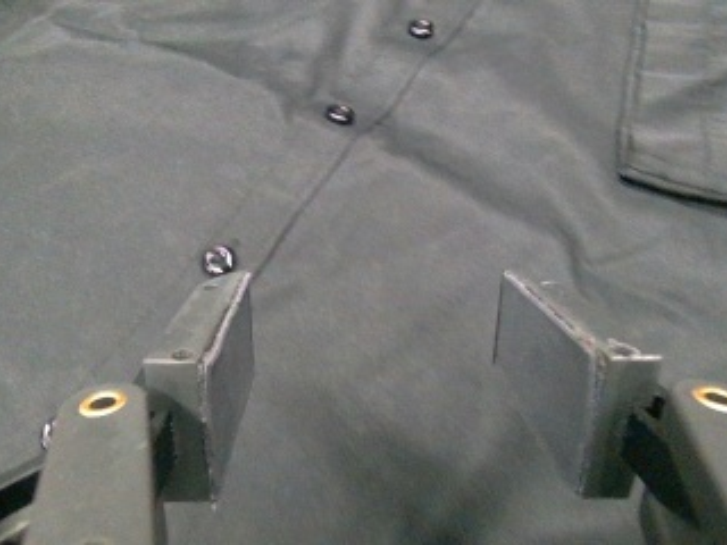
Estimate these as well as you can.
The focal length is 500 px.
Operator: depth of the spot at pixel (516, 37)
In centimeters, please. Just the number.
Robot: 22.1
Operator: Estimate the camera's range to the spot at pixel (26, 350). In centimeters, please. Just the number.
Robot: 14.9
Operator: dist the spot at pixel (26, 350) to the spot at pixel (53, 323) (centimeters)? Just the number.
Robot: 1.1
